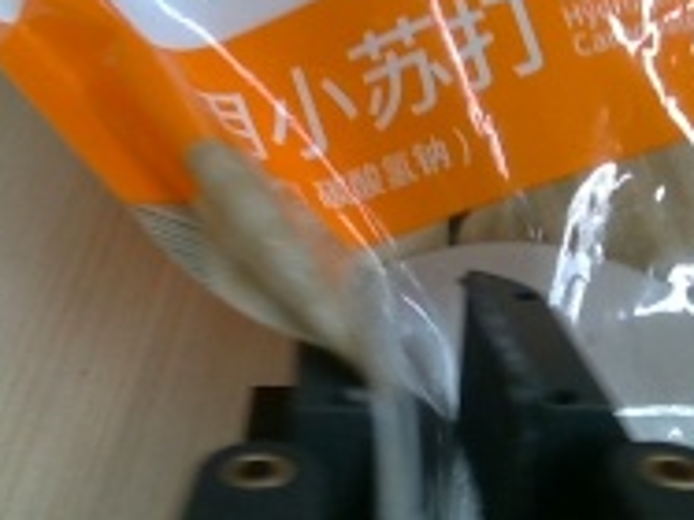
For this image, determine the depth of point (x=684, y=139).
116 mm
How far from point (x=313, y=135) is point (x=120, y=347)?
43 mm
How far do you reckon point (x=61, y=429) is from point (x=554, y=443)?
71 mm
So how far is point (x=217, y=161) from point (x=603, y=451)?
53 mm
